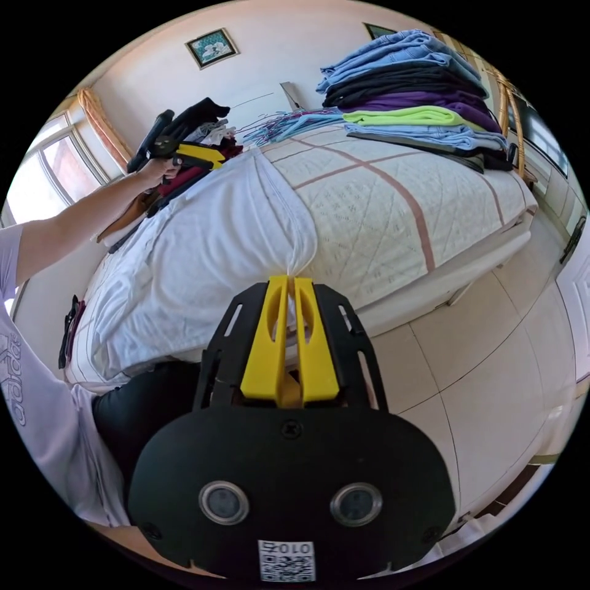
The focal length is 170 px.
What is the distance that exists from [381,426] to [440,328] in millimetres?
851

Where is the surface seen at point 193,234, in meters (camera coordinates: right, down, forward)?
(-0.160, -0.110, 0.241)

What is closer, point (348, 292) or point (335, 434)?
point (335, 434)

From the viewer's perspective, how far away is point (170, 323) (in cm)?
20.3

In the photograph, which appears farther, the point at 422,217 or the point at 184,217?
the point at 184,217

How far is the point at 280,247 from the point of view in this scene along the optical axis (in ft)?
0.59

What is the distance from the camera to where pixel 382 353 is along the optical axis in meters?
0.65

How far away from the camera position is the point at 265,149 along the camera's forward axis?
472mm

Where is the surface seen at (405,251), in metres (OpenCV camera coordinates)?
(0.129, -0.059, 0.168)

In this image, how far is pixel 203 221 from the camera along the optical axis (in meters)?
0.25

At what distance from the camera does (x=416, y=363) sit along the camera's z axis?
1.901 feet

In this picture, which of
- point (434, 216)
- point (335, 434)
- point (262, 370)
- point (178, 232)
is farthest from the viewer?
point (178, 232)

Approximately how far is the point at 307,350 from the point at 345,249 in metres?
0.13

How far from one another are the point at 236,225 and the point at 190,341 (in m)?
0.17

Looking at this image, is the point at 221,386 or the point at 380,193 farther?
the point at 380,193

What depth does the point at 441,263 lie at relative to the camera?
0.561 feet

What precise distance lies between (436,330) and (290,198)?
0.80 meters

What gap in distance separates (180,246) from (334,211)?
0.24m

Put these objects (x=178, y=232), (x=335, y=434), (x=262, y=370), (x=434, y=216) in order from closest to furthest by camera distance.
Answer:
(x=335, y=434) → (x=262, y=370) → (x=434, y=216) → (x=178, y=232)

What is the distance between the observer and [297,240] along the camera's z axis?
0.583 feet

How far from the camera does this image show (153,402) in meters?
0.16

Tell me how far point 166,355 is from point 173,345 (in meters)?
0.03

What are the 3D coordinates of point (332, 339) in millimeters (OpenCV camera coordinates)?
(19, 17, 78)
